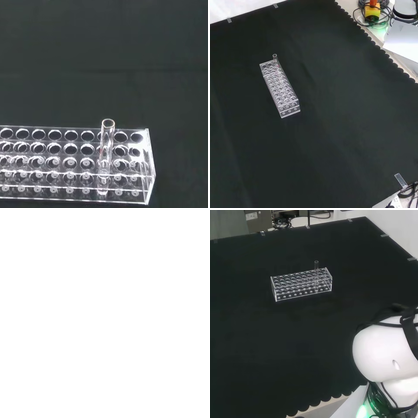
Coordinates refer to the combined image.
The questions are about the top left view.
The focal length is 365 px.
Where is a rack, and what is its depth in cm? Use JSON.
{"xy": [61, 168], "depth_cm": 50.7}
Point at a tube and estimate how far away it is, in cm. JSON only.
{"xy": [106, 148], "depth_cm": 47.4}
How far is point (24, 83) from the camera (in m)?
0.717
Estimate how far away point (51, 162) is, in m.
0.519
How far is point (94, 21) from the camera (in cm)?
87.7
